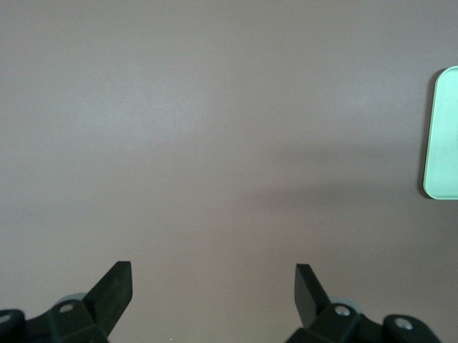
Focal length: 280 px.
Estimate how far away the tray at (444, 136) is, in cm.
57.1
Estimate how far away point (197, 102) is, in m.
0.56
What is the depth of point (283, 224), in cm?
59.8
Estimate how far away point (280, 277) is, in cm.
61.6
